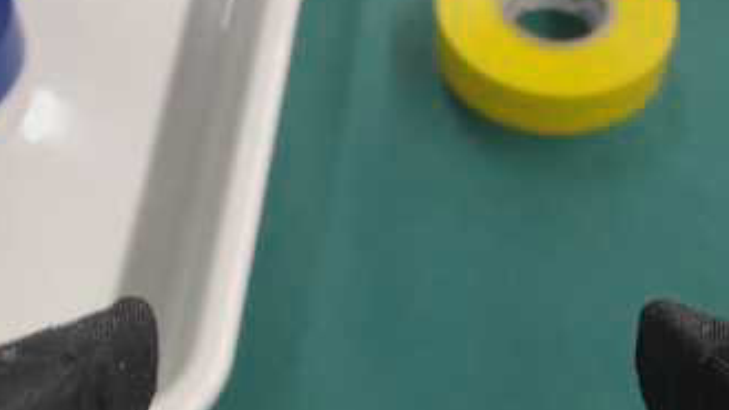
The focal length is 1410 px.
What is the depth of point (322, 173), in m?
0.42
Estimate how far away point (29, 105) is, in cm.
43.3
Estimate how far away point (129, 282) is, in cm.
40.0
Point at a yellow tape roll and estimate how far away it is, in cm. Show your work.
Position in the image: (557, 14)
Endpoints: (437, 26), (676, 26)
Apparent span = 676 - 437 = 239 px
Physical span ~ 7.4 cm
Depth = focal length * physical span / apparent span = 1410 * 7.4 / 239 = 43.7 cm
